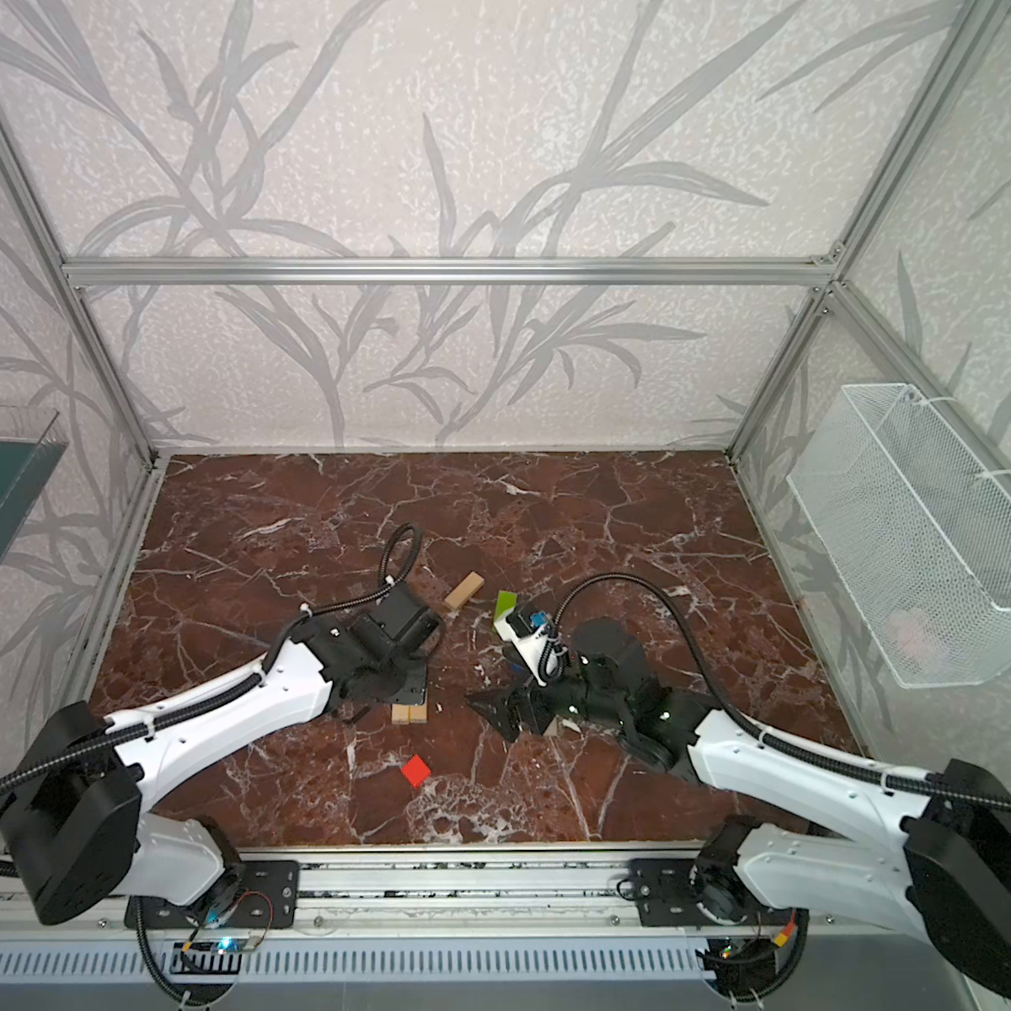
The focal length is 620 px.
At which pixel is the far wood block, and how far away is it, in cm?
(466, 586), 102.7 cm
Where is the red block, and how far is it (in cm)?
(416, 770), 84.7 cm
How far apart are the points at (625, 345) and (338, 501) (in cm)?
59.4
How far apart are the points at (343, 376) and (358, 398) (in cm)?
5.8
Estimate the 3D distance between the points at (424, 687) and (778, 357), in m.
0.88
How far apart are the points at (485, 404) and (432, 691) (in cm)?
56.3
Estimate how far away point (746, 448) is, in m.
1.25
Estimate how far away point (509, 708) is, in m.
0.71
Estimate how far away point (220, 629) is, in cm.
99.1
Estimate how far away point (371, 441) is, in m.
1.27
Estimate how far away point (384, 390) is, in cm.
117.9
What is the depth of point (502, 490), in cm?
118.5
